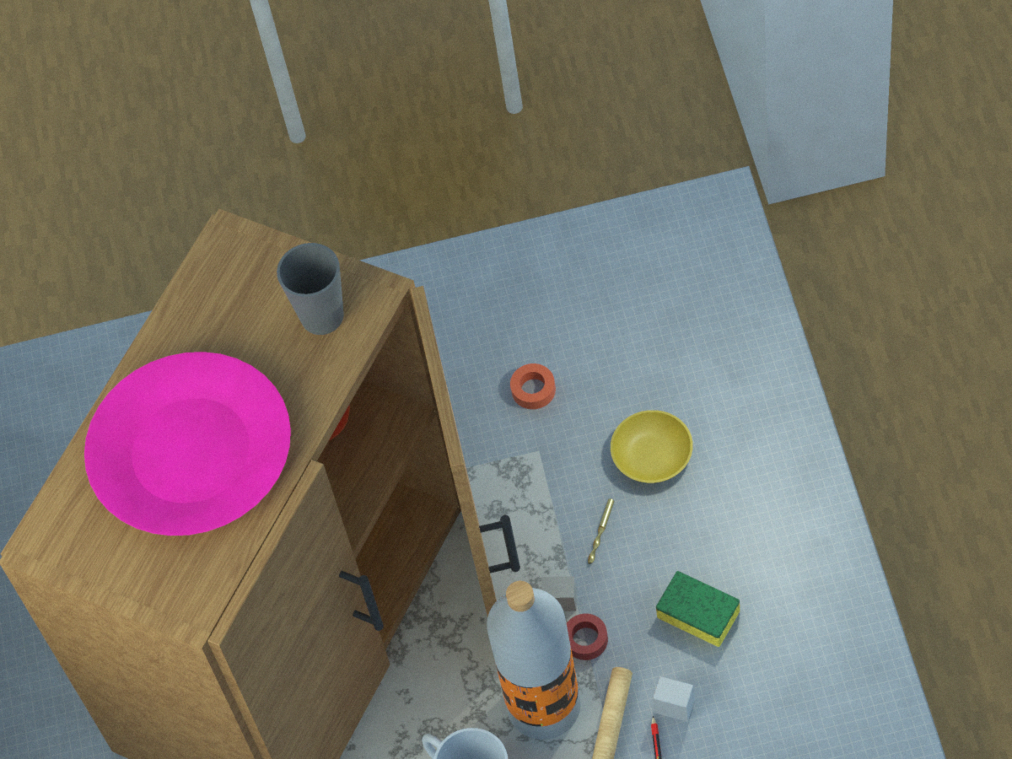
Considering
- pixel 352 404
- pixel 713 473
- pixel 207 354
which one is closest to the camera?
pixel 207 354

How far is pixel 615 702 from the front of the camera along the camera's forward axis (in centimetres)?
311.6

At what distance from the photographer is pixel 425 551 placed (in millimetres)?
3246

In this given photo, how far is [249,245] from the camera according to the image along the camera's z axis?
2.893 metres

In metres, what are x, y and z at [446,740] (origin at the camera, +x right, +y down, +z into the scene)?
(-0.068, 0.411, 3.019)

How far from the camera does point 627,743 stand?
3115 millimetres

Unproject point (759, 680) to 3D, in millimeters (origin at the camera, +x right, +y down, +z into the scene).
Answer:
(301, 357, 3139)

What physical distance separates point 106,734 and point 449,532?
0.488 meters

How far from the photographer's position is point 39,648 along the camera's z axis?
10.672ft

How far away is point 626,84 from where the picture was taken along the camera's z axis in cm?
458.1

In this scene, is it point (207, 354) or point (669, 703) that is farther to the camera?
point (669, 703)

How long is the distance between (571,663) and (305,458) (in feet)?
1.511

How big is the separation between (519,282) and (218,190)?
1233 mm

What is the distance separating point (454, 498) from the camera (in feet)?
10.696

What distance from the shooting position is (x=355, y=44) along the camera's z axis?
468.3cm

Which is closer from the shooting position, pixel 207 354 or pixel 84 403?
pixel 207 354

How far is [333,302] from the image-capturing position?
2.776 meters

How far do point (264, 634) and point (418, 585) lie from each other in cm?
49.8

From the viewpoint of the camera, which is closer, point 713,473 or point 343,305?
point 343,305

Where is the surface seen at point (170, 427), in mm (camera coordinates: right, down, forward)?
(-353, 51, 2782)

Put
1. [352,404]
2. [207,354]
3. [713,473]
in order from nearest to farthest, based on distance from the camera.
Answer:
[207,354]
[352,404]
[713,473]

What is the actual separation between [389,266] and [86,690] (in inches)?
30.35

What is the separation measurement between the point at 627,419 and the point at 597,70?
1.425 m
